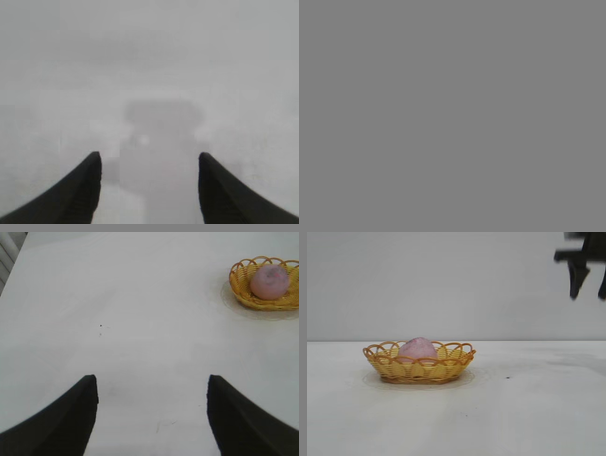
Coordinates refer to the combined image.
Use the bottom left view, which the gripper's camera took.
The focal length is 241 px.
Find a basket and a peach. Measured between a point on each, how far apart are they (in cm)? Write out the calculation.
Basket: at (241, 284), depth ≈ 40.8 cm
Peach: at (269, 281), depth ≈ 37.8 cm
Offset across the image ≈ 3.3 cm
Depth offset = 40.8 - 37.8 = 3.0 cm
Total distance = sqrt(offset across the image^2 + depth offset^2) = sqrt(3.3^2 + 3.0^2) = 4.5 cm
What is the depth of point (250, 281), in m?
0.42
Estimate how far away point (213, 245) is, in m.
0.51
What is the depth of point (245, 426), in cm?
8.0
